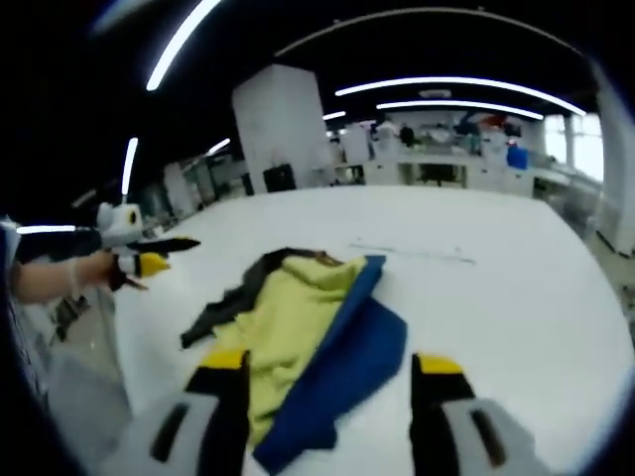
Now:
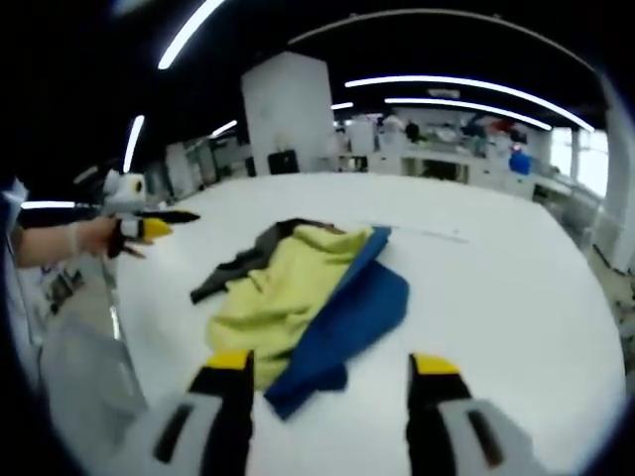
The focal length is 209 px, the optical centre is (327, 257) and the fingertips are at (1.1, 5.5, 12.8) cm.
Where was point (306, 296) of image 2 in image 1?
[293, 344]
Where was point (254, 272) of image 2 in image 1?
[240, 315]
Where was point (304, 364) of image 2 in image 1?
[291, 422]
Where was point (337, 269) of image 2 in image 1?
[328, 310]
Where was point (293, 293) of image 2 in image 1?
[279, 341]
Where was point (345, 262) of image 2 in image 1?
[337, 300]
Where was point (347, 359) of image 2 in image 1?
[338, 417]
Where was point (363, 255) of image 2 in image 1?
[355, 292]
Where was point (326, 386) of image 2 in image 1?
[316, 445]
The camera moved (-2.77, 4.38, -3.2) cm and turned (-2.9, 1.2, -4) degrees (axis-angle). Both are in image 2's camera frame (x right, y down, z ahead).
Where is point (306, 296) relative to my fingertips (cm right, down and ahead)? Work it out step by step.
Match in image 1: (293, 344)
Lens distortion: too large to triangulate
Depth by eye ≈ 29.9 cm
Right of the camera = (x − centre x) × depth / focal length = (306 − 327) × 29.9 / 209 = -3.0 cm
Down from the camera = (y − centre y) × depth / focal length = (296 − 257) × 29.9 / 209 = 5.6 cm
From the fingertips = (right, down, depth) − fingertips = (-3.0, 5.6, 29.9) − (1.1, 5.5, 12.8) = (-4.1, 0.1, 17.1) cm
Between the fingers? no
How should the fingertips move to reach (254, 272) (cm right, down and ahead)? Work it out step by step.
Match in image 1: (240, 315)
Lens distortion: too large to triangulate
Depth by eye ≈ 34.6 cm
Right of the camera ≈ -12.6 cm
Down from the camera ≈ 2.6 cm
From the fingertips = (right, down, depth) − fingertips = (-12.6, 2.6, 34.6) − (1.1, 5.5, 12.8) = (-13.7, -2.9, 21.8) cm
Between the fingers? no
